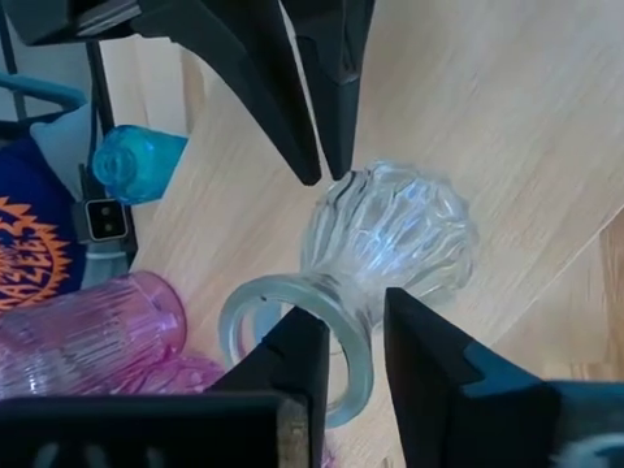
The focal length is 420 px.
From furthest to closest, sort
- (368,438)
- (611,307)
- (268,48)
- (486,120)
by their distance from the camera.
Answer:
(611,307)
(368,438)
(486,120)
(268,48)

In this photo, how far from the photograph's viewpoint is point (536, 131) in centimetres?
17.0

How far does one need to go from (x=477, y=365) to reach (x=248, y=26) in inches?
4.88

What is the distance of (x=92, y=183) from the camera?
459 mm

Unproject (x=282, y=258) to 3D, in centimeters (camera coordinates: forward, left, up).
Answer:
(23.3, 1.6, -1.3)

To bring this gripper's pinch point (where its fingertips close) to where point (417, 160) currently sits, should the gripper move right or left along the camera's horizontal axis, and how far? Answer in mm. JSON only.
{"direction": "right", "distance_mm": 37}

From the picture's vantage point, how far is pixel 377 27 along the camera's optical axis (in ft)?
0.63

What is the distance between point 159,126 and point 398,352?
0.42 m

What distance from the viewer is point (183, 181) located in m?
0.26

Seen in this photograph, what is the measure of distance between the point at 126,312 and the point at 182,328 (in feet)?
0.13

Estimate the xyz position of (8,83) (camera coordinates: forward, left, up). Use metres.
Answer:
(0.913, 0.658, 0.325)

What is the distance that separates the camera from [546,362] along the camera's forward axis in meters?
0.31

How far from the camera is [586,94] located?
160 mm

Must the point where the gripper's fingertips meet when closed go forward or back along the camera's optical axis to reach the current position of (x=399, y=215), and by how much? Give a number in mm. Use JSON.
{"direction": "forward", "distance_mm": 43}

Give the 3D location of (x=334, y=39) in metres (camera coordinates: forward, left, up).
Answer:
(0.128, -0.007, 0.059)

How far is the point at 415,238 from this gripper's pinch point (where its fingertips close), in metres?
0.06

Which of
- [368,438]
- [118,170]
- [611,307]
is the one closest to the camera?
[368,438]

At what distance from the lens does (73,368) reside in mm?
206

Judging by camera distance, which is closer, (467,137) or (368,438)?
(467,137)

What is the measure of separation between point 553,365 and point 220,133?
0.29 m

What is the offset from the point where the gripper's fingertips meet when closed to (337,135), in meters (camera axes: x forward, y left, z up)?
(0.037, 0.003, 0.052)

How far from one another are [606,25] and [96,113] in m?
0.48

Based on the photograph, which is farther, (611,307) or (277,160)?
(611,307)

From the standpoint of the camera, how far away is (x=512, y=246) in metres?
0.18

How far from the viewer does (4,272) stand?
819mm

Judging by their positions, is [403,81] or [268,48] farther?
[403,81]
